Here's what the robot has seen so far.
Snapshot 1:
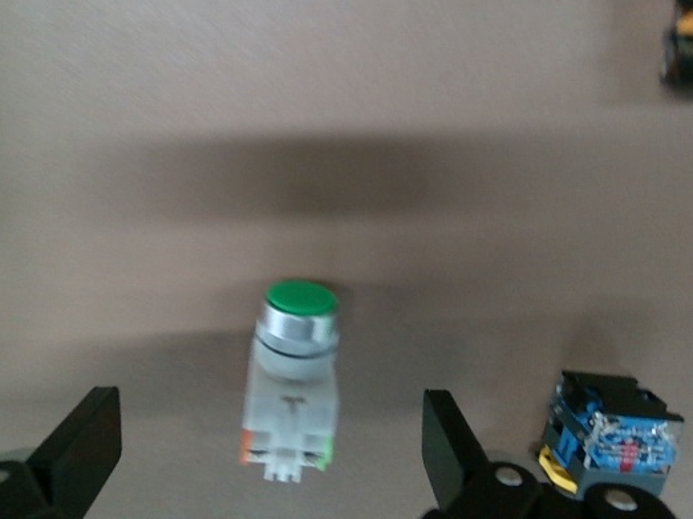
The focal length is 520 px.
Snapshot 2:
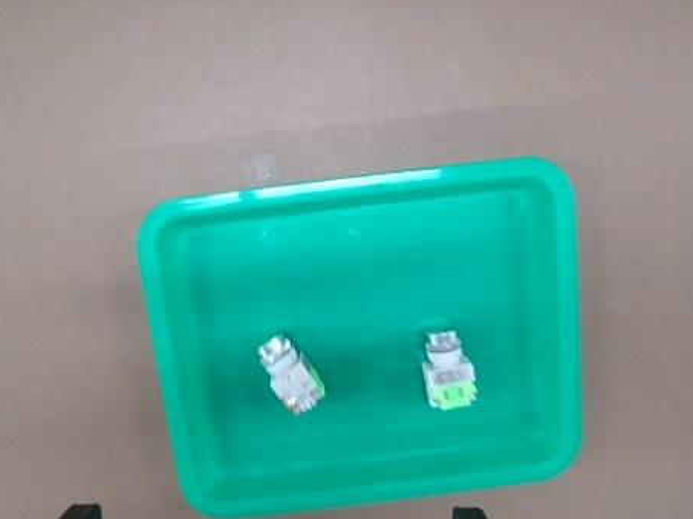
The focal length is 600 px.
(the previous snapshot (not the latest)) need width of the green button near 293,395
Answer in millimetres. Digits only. 32
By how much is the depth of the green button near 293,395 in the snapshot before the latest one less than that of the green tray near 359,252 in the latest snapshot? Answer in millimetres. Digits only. 299
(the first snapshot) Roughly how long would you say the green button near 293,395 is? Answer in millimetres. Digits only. 73
